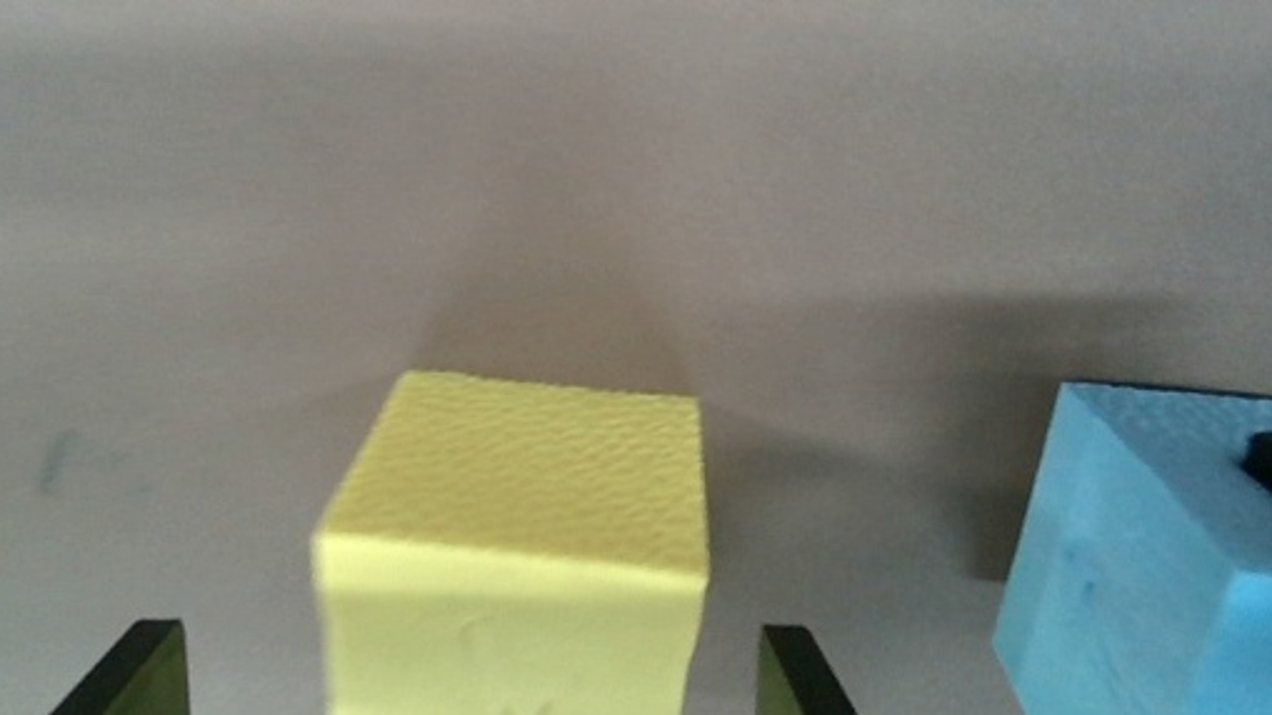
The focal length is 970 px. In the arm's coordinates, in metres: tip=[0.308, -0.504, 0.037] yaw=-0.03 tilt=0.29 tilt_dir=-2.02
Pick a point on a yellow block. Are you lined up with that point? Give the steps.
Yellow block: at (513, 613)
Where the gripper would land: (471, 679)
Offset right in the picture ~ 0.009 m
Offset up in the picture ~ 0.021 m
Picture right, in the arm's axes = (cos(yaw), sin(yaw)) = (cos(-0.03), sin(-0.03)) = (1.000, -0.030)
Picture up, in the arm's axes = (-sin(yaw), cos(yaw)) = (0.030, 1.000)
Move = offset right * picture right + offset up * picture up = 0.009 * (1.000, -0.030) + 0.021 * (0.030, 1.000) = (0.010, 0.021) m
Goal = tip + move = (0.308, -0.504) + (0.010, 0.021) = (0.318, -0.483) m
Length of the move = sqrt(0.010**2 + 0.021**2) = 0.023 m
Lined up (within 0.02 m)? 0.023 >= 0.02, so no
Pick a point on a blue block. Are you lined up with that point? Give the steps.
Blue block: at (1175, 628)
Where the gripper would land: (471, 679)
Offset right in the picture ~ 0.102 m
Offset up in the picture ~ 0.025 m
Picture right, in the arm's axes = (cos(yaw), sin(yaw)) = (cos(-0.03), sin(-0.03)) = (1.000, -0.030)
Picture up, in the arm's axes = (-sin(yaw), cos(yaw)) = (0.030, 1.000)
Move = offset right * picture right + offset up * picture up = 0.102 * (1.000, -0.030) + 0.025 * (0.030, 1.000) = (0.103, 0.022) m
Goal = tip + move = (0.308, -0.504) + (0.103, 0.022) = (0.411, -0.482) m
Length of the move = sqrt(0.103**2 + 0.022**2) = 0.105 m
Lined up (within 0.02 m)? 0.105 >= 0.02, so no
